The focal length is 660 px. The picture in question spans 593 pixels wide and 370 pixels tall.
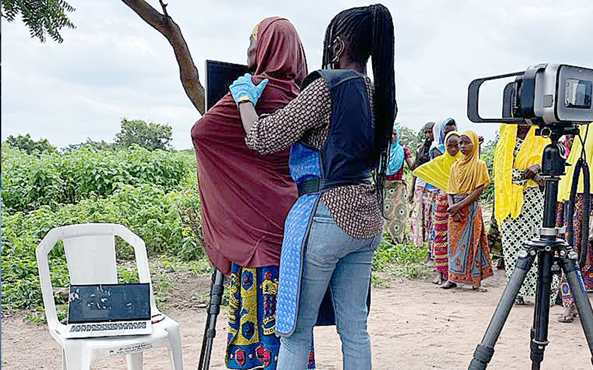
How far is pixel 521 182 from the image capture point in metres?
4.43

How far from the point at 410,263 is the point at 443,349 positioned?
2787 mm

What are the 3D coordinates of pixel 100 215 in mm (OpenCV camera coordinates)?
(-1994, 315, 6727)

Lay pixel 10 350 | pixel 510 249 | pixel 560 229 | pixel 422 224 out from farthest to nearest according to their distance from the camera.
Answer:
1. pixel 422 224
2. pixel 510 249
3. pixel 10 350
4. pixel 560 229

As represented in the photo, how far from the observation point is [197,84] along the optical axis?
4.28 meters

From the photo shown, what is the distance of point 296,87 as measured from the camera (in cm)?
239

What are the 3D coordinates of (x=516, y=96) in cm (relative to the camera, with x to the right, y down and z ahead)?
(73, -29, 219)

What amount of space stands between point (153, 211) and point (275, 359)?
16.6ft

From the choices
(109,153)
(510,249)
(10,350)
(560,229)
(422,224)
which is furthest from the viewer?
(109,153)

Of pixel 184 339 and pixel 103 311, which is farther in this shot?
pixel 184 339

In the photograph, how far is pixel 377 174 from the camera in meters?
2.14

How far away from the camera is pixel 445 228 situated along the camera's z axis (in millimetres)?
5566

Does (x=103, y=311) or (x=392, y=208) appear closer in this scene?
(x=103, y=311)

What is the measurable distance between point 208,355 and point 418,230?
5.08 meters

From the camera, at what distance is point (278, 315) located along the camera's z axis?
204cm

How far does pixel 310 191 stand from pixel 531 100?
770mm

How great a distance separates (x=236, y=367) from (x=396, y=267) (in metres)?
4.11

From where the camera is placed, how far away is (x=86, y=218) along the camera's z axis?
21.8 ft

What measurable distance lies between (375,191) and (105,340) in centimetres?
111

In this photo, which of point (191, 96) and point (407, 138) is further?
point (407, 138)

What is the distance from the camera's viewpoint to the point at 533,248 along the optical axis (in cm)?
223

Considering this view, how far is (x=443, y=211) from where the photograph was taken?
5.54m

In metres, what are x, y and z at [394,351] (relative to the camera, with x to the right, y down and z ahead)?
(0.56, 0.95, 3.76)
